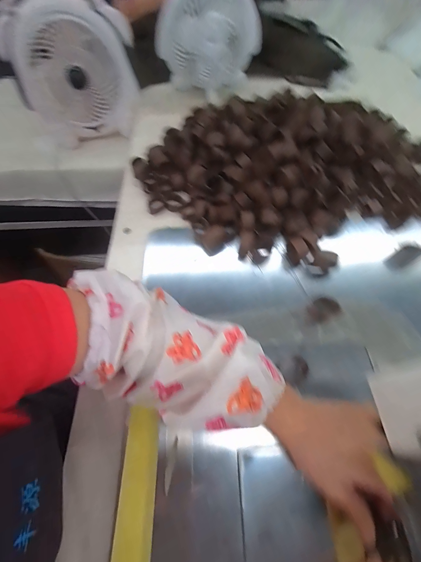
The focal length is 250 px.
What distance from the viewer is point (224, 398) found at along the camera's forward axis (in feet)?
0.736

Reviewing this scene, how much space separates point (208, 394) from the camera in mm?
230

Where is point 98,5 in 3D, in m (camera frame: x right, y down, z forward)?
(-0.209, -0.516, 0.423)

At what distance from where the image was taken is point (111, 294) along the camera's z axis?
9.72 inches

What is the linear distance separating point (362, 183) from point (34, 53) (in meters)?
0.707

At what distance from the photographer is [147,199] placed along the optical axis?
43.4cm

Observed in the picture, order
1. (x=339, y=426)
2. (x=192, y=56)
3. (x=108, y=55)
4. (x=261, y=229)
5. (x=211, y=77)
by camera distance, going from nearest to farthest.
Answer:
(x=339, y=426) → (x=261, y=229) → (x=108, y=55) → (x=192, y=56) → (x=211, y=77)

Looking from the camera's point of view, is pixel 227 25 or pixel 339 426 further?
pixel 227 25

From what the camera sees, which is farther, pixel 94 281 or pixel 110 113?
pixel 110 113

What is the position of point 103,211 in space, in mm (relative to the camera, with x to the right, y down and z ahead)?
(-297, -194, 666)

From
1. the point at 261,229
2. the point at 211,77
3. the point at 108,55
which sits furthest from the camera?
the point at 211,77

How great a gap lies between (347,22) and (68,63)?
50.24 inches

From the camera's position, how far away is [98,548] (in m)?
0.238

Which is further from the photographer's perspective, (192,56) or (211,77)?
(211,77)

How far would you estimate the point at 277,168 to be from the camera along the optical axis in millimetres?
369

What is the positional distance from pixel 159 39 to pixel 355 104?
0.514 metres

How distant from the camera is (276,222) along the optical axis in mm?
370

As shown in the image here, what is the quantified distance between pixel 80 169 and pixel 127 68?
0.999 feet

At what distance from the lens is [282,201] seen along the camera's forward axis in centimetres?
36.4

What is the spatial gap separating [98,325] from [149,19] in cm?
140.0

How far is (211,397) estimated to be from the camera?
0.750 ft

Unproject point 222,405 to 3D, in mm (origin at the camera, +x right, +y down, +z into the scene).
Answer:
(10, 107, 222)
